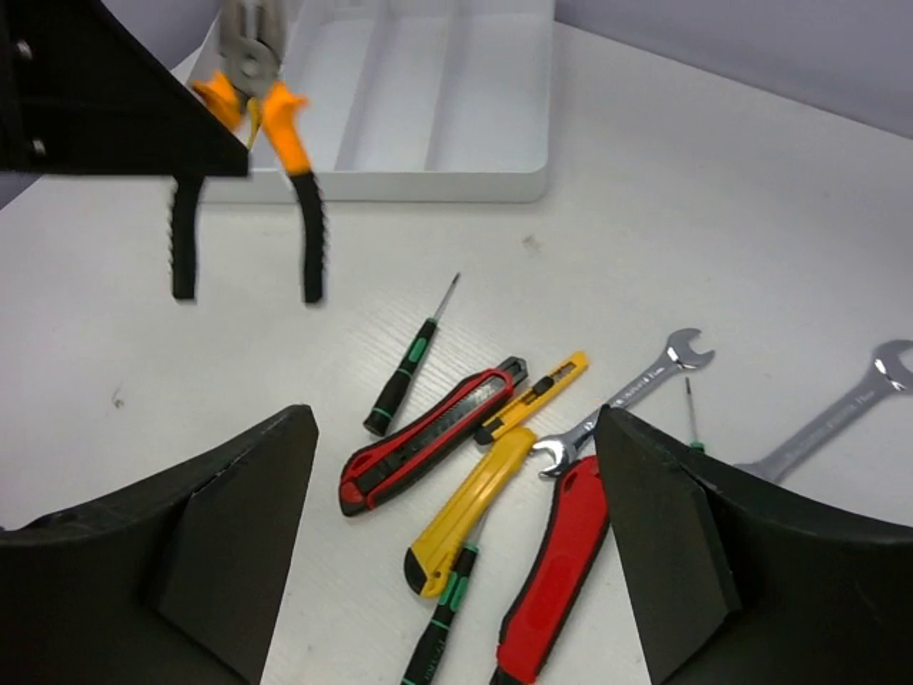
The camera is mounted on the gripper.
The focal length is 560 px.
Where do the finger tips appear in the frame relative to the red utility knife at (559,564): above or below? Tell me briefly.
The finger tips appear above the red utility knife at (559,564) in the frame.
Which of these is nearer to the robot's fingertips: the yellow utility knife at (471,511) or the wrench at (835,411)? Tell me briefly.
The yellow utility knife.
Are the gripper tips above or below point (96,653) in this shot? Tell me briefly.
In the shot, the gripper tips are above point (96,653).
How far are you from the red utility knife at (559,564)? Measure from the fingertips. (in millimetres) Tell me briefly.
About 223mm from the red utility knife at (559,564).
